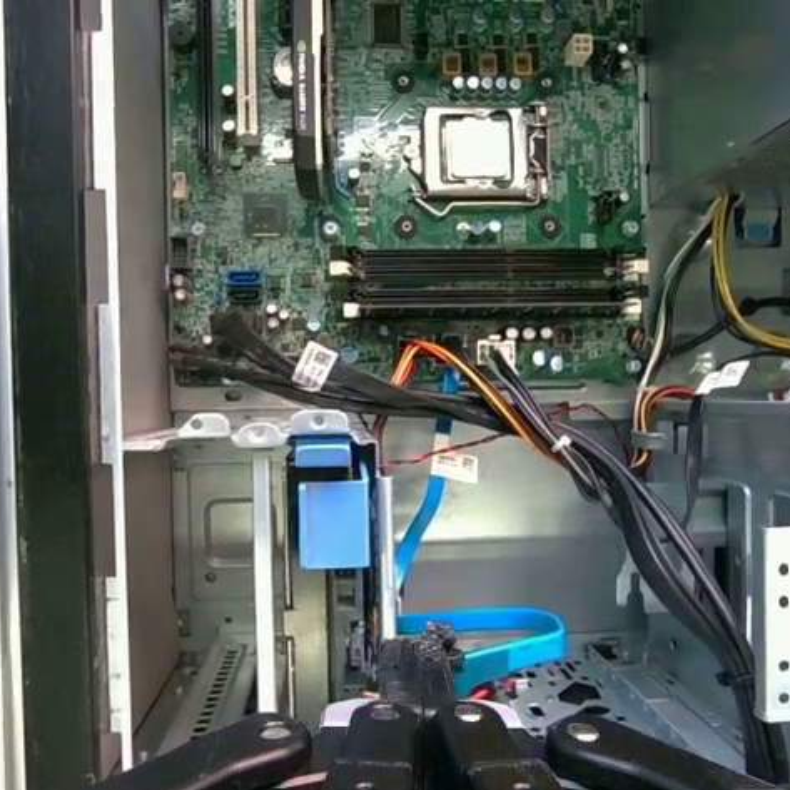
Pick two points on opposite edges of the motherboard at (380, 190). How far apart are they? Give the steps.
Physical size ≈ 24.1 cm
Edges: (169, 190), (638, 190)
Apparent size = 638 − 169 = 469 px
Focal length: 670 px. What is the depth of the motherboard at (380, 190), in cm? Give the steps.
Depth = focal length × physical size / apparent size = 670 × 24.1 / 469 = 34.4 cm
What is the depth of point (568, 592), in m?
0.365
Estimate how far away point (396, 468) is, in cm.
34.9
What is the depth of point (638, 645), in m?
0.358
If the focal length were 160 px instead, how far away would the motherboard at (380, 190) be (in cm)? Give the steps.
Depth = focal length × physical size / apparent size = 160 × 24.1 / 469 = 8.2 cm
